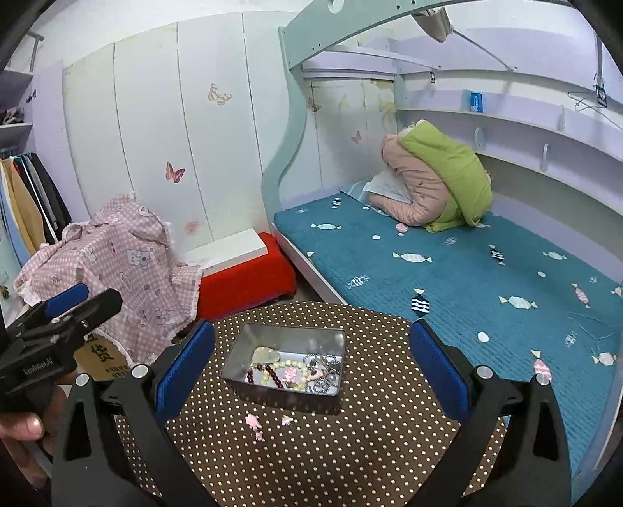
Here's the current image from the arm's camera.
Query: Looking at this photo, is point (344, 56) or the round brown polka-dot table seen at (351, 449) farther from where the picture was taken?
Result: Point (344, 56), it's more distant.
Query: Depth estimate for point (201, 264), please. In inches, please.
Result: Close to 47.7 inches.
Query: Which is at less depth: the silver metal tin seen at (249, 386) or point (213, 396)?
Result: The silver metal tin seen at (249, 386), it seems.
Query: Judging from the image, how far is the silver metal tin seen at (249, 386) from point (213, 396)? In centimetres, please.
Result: About 9.9 centimetres.
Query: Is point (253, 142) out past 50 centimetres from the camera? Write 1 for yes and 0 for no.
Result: 1
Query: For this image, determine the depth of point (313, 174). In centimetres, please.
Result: 153.5 centimetres, roughly.
